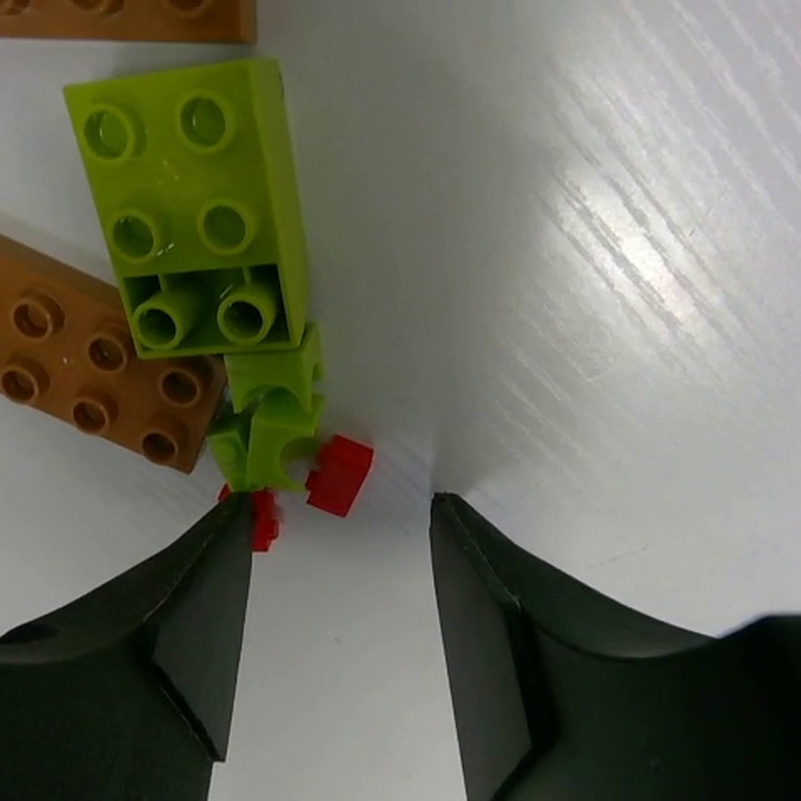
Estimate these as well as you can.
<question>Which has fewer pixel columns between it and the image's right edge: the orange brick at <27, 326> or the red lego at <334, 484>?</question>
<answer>the red lego</answer>
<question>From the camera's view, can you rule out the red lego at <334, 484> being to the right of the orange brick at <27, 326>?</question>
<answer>no</answer>
